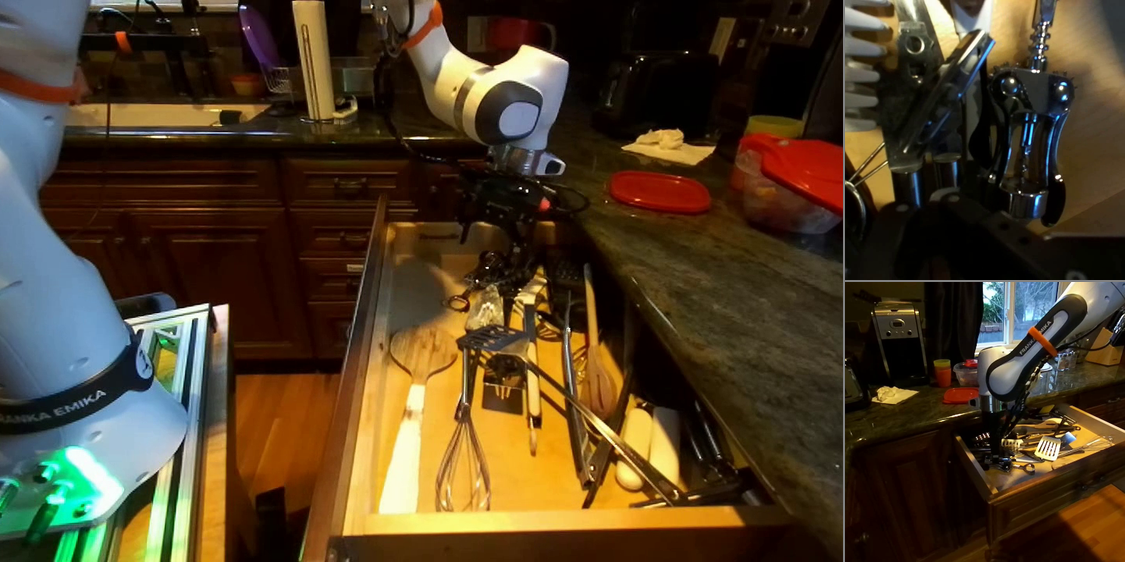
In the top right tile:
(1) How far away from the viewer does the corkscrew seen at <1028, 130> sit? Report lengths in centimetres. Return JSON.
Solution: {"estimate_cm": 15.1}
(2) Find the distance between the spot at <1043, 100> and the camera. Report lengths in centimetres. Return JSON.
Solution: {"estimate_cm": 14.5}
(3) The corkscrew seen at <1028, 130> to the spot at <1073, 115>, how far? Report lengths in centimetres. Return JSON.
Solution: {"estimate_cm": 6.1}
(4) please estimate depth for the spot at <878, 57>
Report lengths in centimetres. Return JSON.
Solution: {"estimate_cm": 14.1}
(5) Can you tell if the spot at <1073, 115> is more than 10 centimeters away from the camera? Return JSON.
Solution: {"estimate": true}
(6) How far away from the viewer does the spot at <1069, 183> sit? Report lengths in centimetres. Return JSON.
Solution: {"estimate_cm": 21.1}
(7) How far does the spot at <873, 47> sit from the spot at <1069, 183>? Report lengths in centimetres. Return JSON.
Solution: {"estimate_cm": 15.7}
